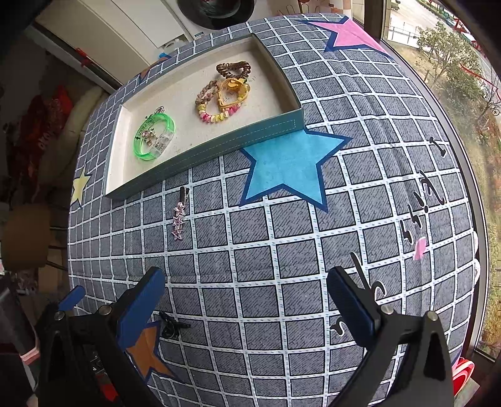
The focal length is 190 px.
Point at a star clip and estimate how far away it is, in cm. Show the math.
Location: (179, 219)
Endpoints: (176, 240), (181, 186)
Size in the image = sqrt((181 - 176)^2 + (240 - 186)^2) = 54 px
True size: about 6.3 cm
Depth = focal length * true size / size in the image = 190 * 6.3 / 54 = 22.2 cm
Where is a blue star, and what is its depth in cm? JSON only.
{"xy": [291, 166], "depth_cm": 19.1}
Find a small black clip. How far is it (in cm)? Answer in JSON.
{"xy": [171, 326], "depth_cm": 19.0}
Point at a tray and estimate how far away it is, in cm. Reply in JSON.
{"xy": [219, 147], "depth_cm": 20.0}
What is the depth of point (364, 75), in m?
0.178
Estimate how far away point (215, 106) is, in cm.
23.2
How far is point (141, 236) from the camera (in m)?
0.238
